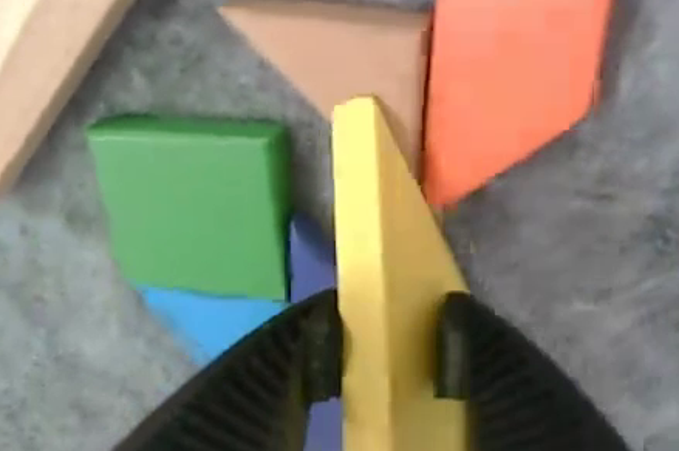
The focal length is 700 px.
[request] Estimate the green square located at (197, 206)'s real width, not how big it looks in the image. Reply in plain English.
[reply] It measures about 38 millimeters.
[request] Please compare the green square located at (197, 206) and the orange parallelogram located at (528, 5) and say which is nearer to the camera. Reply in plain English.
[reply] The orange parallelogram is nearer the lens.
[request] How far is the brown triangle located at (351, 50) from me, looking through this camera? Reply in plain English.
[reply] The depth is 121 millimeters.
